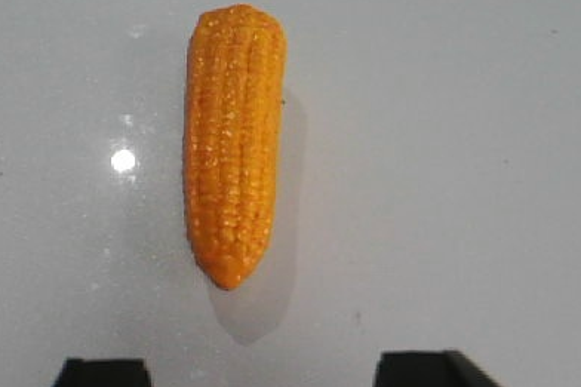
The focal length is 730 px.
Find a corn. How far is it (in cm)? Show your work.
Location: (237, 43)
Endpoints: (220, 286), (240, 5)
Span in the image = √((240 - 220)² + (286 - 5)²) = 282 px
Real span ≈ 13.2 cm
Depth = focal length · real span / span in the image = 730 · 13.2 / 282 = 34.2 cm
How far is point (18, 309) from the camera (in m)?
0.32
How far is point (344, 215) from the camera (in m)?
0.34
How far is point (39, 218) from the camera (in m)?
0.34
